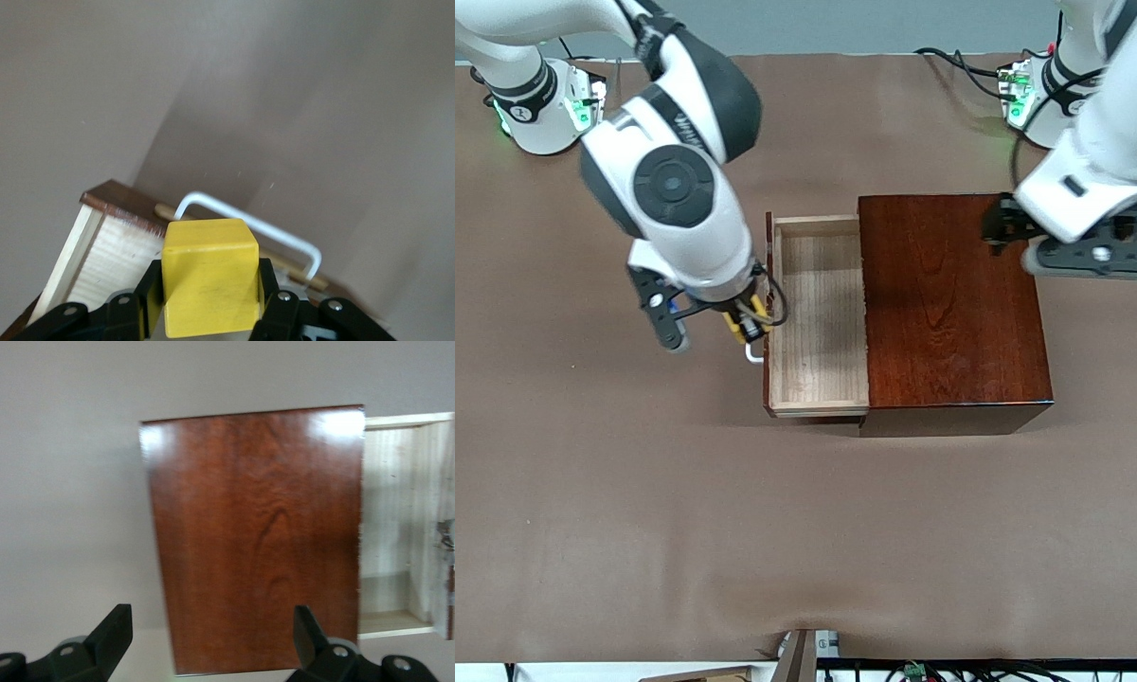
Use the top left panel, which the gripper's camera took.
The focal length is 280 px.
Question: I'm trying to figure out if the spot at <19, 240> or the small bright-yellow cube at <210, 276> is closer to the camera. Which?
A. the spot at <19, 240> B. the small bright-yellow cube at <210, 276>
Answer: B

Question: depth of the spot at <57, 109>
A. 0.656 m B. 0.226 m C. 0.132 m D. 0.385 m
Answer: D

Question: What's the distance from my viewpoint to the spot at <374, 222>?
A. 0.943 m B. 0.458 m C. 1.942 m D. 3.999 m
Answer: B

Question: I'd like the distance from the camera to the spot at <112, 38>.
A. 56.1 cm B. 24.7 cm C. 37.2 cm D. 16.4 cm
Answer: C

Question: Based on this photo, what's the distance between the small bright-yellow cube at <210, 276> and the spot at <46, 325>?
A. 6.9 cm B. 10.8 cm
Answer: A

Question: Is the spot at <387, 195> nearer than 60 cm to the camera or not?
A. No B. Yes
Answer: B

